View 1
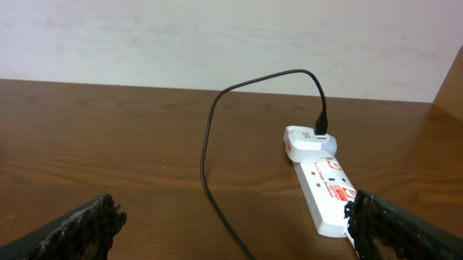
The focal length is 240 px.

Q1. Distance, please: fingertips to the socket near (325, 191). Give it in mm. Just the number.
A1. 235

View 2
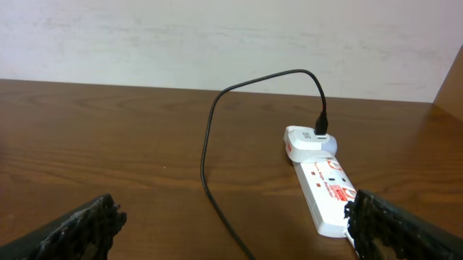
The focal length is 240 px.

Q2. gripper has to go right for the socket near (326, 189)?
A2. Yes

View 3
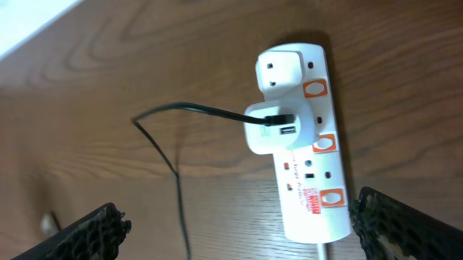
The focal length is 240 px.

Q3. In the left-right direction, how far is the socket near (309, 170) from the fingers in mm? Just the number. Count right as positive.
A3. +81

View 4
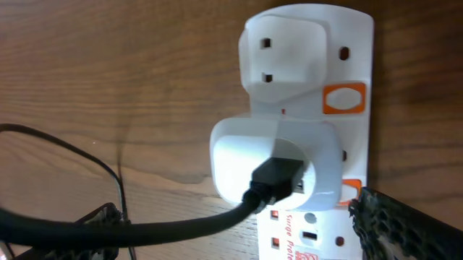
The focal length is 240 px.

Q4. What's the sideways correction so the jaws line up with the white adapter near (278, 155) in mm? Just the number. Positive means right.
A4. +23

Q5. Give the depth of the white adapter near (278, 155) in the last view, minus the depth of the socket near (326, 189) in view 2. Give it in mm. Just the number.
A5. -187

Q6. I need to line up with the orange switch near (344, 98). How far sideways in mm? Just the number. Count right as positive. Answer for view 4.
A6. +61

